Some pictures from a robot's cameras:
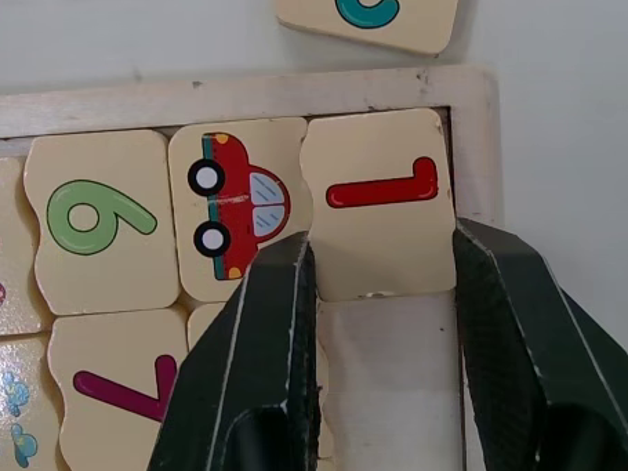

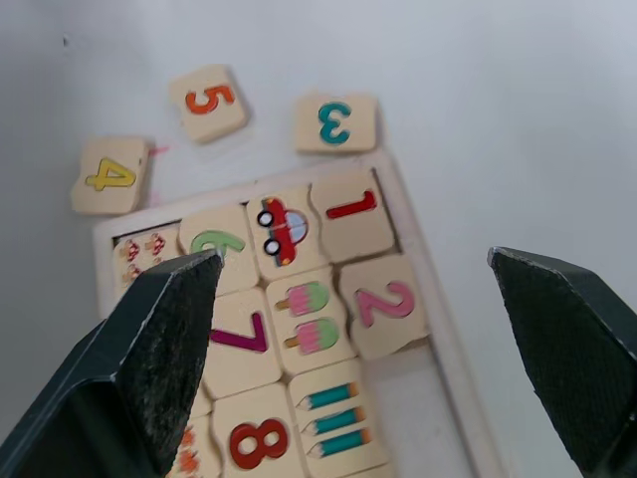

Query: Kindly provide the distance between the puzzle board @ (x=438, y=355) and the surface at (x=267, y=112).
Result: Around 0.123 m.
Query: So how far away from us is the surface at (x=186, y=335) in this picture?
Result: Maybe 0.077 m.
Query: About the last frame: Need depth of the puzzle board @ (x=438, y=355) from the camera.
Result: The camera is 0.141 m from the puzzle board @ (x=438, y=355).
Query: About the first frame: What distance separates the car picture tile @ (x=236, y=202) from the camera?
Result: Somewhere near 0.105 m.
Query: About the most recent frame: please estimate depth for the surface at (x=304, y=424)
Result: The camera is 0.135 m from the surface at (x=304, y=424).
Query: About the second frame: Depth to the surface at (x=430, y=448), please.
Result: Looks like 0.133 m.
